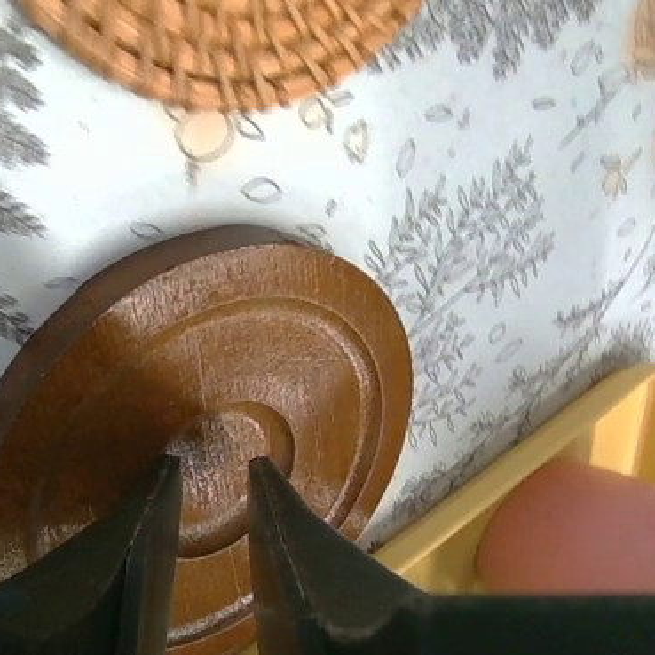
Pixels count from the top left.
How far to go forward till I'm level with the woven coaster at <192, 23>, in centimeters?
The woven coaster at <192, 23> is 3.1 cm ahead.
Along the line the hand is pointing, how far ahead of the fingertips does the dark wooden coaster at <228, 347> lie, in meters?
0.010 m or so.
